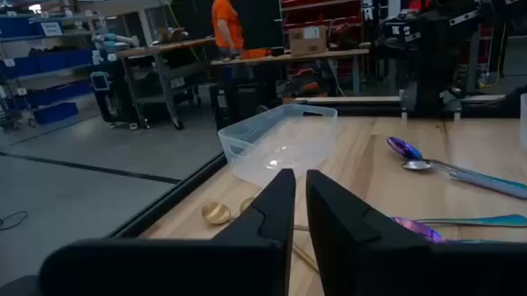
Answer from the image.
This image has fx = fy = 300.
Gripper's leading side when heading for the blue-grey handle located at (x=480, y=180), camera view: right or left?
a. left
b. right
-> b. right
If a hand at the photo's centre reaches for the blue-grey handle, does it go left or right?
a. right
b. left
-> a. right
